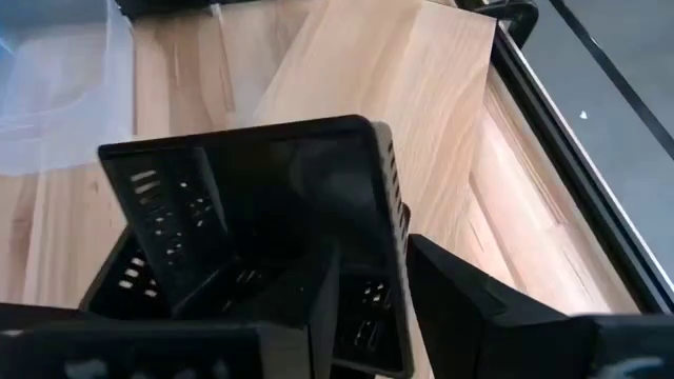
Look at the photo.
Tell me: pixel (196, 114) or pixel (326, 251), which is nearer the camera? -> Pixel (326, 251)
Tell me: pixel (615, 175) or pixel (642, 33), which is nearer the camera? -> Pixel (615, 175)
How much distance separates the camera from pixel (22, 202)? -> 30.4 cm
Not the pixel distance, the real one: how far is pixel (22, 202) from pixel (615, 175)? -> 179.5 cm
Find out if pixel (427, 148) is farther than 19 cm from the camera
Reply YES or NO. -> YES
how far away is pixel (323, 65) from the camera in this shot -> 33.9 cm
